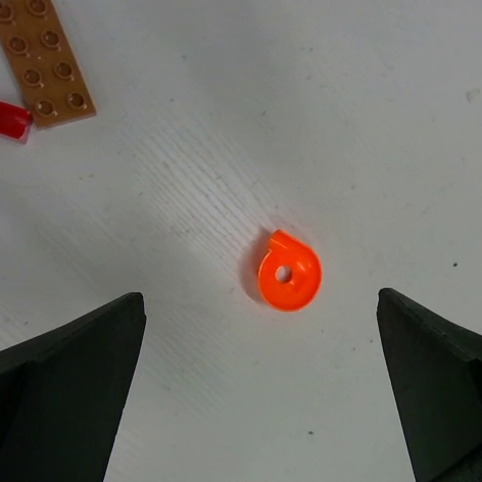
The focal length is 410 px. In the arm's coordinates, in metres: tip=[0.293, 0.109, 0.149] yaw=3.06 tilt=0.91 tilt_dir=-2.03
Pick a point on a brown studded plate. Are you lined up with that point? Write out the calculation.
Brown studded plate: pixel (29, 30)
Spot straight below the gripper: (186, 269)
Error right in the picture ≈ -0.083 m
Error up in the picture ≈ 0.130 m
Picture right, in the arm's axes = (cos(yaw), sin(yaw)) = (cos(3.06), sin(3.06)) = (-0.997, 0.082)
Picture up, in the arm's axes = (-sin(yaw), cos(yaw)) = (-0.082, -0.997)
Move = error right × picture right + error up × picture up = -0.083 × (-0.997, 0.082) + 0.130 × (-0.082, -0.997) = (0.072, -0.136) m
Goal = tip + move = (0.293, 0.109) + (0.072, -0.136) = (0.365, -0.027) m
Length of the move = √(0.072² + (-0.136)²) = 0.154 m
Lined up (within 0.02 m)? 0.154 ≥ 0.02, so no
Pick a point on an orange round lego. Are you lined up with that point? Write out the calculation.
Orange round lego: pixel (289, 270)
Spot straight below the gripper: (186, 269)
Error right in the picture ≈ 0.065 m
Error up in the picture ≈ -0.003 m
Picture right, in the arm's axes = (cos(yaw), sin(yaw)) = (cos(3.06), sin(3.06)) = (-0.997, 0.082)
Picture up, in the arm's axes = (-sin(yaw), cos(yaw)) = (-0.082, -0.997)
Move = error right × picture right + error up × picture up = 0.065 × (-0.997, 0.082) + (-0.003) × (-0.082, -0.997) = (-0.065, 0.008) m
Goal = tip + move = (0.293, 0.109) + (-0.065, 0.008) = (0.228, 0.117) m
Length of the move = √((-0.065)² + 0.008²) = 0.065 m
Lined up (within 0.02 m)? 0.065 ≥ 0.02, so no
